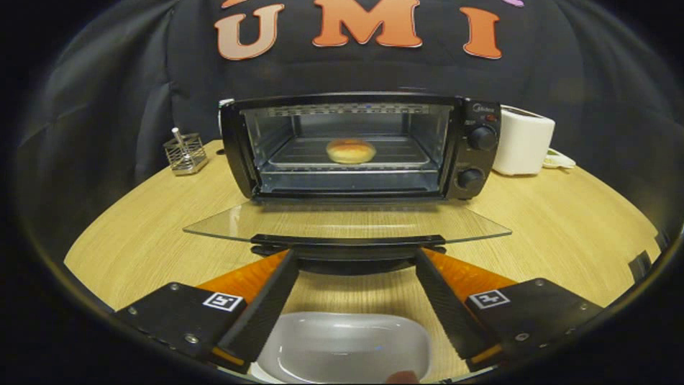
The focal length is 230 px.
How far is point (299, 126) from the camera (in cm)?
46.5
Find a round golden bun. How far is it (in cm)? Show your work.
Location: (351, 152)
Opposite edges: (326, 151), (375, 151)
Apparent size = 375 − 326 = 49 px
Physical size ≈ 6.9 cm
Distance = focal length × physical size / apparent size = 230 × 6.9 / 49 = 32.4 cm
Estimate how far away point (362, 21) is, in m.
0.698
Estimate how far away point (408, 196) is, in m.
0.313
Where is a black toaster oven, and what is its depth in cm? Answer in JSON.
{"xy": [477, 116], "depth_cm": 24.2}
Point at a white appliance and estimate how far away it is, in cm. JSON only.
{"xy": [524, 141], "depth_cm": 36.5}
